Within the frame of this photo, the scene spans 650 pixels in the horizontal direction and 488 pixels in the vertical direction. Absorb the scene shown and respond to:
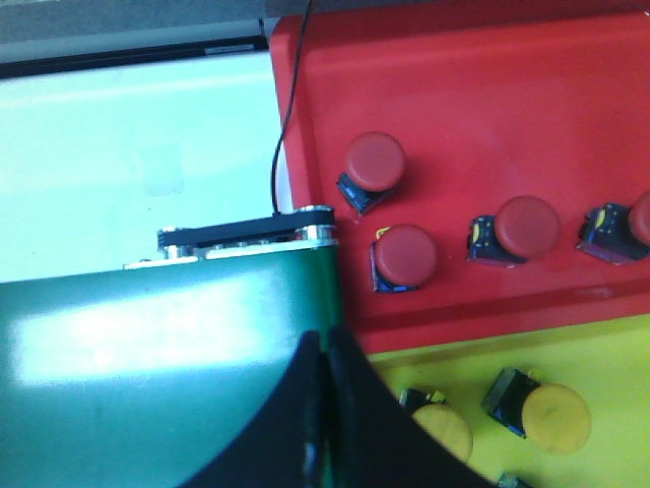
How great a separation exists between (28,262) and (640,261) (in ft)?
1.47

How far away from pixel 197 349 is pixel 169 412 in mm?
38

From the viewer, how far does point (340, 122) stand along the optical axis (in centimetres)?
38.8

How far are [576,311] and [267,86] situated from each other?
0.28m

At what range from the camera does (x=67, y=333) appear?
0.958 ft

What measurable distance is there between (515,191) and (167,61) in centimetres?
28.9

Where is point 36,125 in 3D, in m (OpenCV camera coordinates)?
(-0.219, -0.082, 0.387)

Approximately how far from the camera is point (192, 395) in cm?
28.7

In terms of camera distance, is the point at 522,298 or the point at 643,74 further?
the point at 643,74

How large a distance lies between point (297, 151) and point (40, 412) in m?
0.22

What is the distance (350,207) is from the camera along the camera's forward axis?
376mm

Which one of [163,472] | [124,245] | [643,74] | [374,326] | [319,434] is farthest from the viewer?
[643,74]

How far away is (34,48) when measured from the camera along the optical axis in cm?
36.4

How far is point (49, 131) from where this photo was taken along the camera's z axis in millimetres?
387

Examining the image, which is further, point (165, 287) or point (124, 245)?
point (124, 245)

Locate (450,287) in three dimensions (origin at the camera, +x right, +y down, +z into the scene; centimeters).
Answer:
(9.4, 4.0, 36.6)

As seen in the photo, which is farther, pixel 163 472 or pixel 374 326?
pixel 374 326

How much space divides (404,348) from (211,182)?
18.7cm

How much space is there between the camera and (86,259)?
370 millimetres

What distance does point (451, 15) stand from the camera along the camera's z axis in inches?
14.96

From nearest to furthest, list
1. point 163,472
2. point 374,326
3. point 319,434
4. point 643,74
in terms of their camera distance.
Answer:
point 319,434 < point 163,472 < point 374,326 < point 643,74

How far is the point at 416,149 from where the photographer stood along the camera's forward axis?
0.39 meters

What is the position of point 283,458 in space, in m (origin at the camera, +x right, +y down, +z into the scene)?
(-0.005, 0.030, 0.067)
